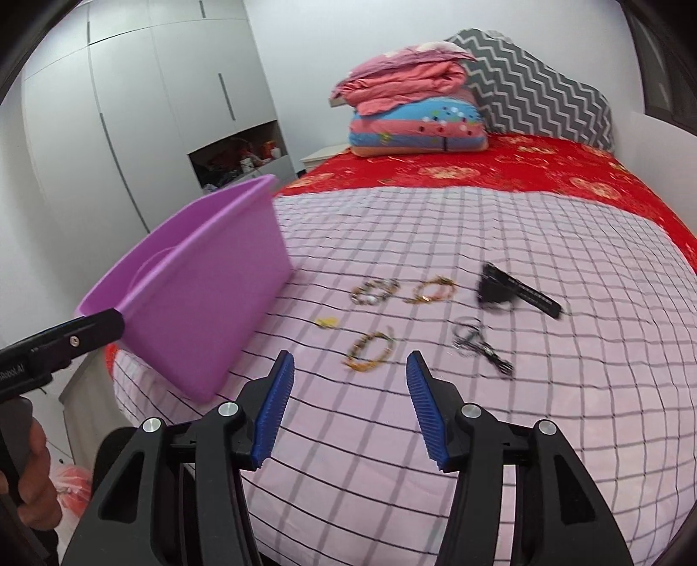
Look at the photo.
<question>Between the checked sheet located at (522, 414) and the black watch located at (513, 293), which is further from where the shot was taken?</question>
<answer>The black watch</answer>
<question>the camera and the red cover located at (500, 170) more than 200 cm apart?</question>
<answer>No</answer>
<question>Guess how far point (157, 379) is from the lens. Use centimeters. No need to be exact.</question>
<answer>37 cm</answer>
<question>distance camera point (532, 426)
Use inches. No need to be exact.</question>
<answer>8 in</answer>
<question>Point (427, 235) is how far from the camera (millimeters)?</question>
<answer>514 mm</answer>
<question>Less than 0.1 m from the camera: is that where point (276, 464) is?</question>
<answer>No</answer>
